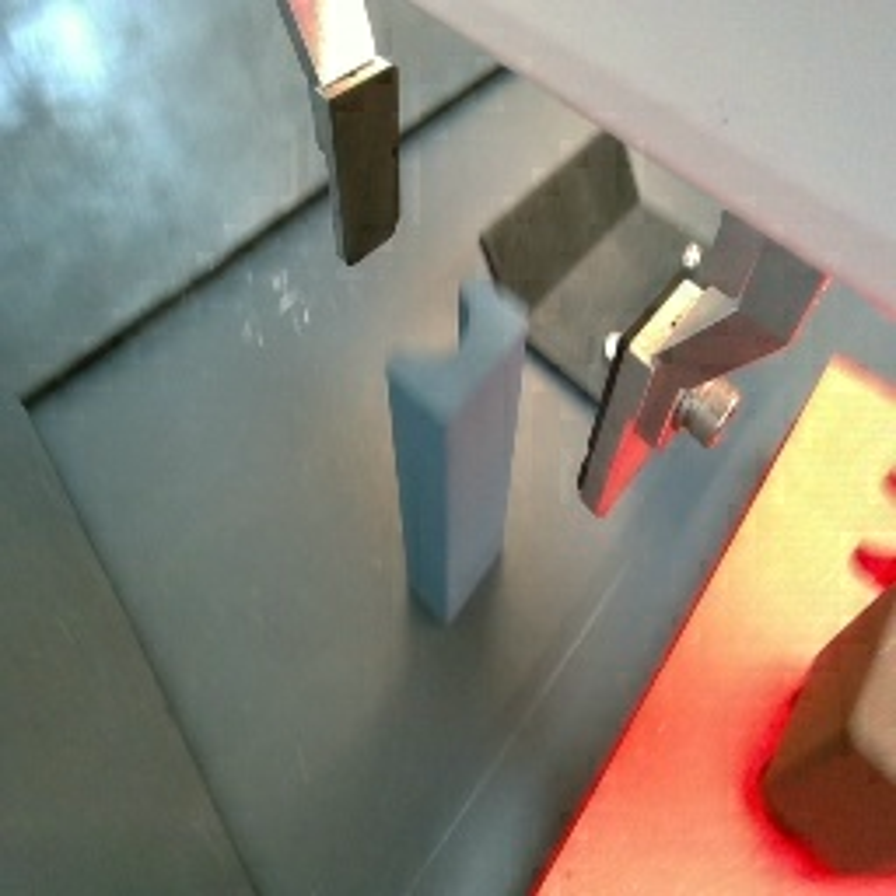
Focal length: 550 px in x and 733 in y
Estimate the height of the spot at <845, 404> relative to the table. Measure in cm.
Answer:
Measured up from the table, the spot at <845, 404> is at 5.0 centimetres.
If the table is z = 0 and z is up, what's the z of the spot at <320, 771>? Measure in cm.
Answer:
Measured up from the table, the spot at <320, 771> is at 0.0 centimetres.
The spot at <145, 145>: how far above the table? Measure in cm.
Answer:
Relative to the table, the height of the spot at <145, 145> is 5.0 centimetres.
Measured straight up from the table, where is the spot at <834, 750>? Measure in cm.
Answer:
Relative to the table, the height of the spot at <834, 750> is 9.1 centimetres.
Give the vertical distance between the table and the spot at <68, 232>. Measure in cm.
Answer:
The spot at <68, 232> is 4.0 centimetres above the table.
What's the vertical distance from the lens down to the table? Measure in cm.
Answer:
The lens's height over the table is 21.0 centimetres.
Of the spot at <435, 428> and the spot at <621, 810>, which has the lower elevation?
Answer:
Of the spot at <435, 428> and the spot at <621, 810>, the spot at <621, 810> is lower.
